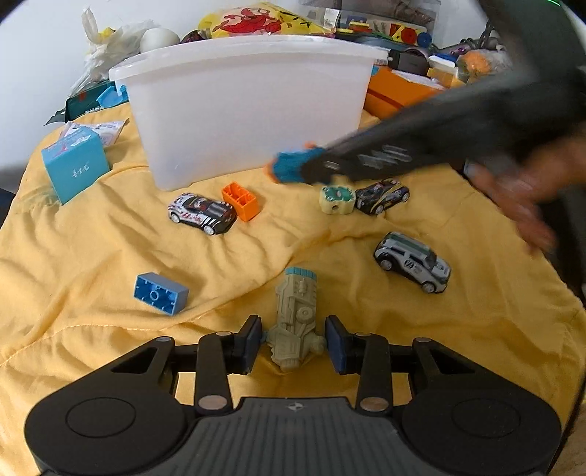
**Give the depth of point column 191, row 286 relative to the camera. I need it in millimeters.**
The photo places point column 191, row 286 at a depth of 177 mm.

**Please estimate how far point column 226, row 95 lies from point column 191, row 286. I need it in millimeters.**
A string stretched from point column 226, row 95 to point column 191, row 286 would measure 161 mm.

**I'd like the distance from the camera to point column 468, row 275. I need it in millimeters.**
Relative to the camera, point column 468, row 275 sits at a depth of 191 mm.

